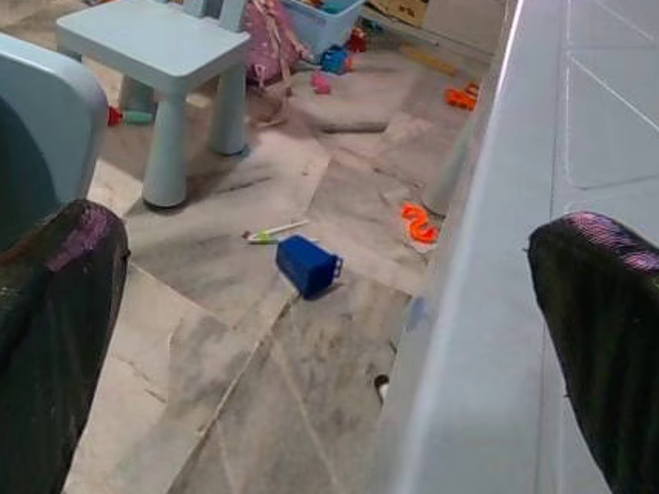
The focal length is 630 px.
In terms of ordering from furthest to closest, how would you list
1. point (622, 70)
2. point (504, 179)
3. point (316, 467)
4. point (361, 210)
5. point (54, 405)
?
point (361, 210)
point (316, 467)
point (622, 70)
point (504, 179)
point (54, 405)

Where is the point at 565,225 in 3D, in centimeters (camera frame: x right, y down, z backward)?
(3.7, -0.4, -10.1)

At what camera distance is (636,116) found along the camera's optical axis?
0.339 metres

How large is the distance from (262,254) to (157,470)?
45.1cm

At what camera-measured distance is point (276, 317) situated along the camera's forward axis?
111.1cm

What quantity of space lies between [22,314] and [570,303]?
7.3 cm

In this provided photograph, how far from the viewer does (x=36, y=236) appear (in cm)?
8.0

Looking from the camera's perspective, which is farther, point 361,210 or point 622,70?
point 361,210

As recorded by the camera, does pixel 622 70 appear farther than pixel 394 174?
No

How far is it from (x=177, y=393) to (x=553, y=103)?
2.585ft

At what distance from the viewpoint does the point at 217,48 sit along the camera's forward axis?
1.151 metres

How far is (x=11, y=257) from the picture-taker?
0.073m

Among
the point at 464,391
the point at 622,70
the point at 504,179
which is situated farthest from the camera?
the point at 622,70

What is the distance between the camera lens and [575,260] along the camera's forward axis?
0.093m

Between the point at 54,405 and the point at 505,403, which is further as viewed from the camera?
the point at 505,403

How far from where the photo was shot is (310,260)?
3.695ft

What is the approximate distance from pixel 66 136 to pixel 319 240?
0.908m

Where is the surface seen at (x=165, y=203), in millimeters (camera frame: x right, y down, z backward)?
(-320, -84, -1204)

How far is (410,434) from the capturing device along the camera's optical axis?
0.474 feet

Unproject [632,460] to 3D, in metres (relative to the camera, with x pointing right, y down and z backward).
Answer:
(0.037, 0.026, -0.082)

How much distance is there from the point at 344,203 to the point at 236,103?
0.318 meters

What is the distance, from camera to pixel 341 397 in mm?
1035

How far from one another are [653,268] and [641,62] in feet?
1.302
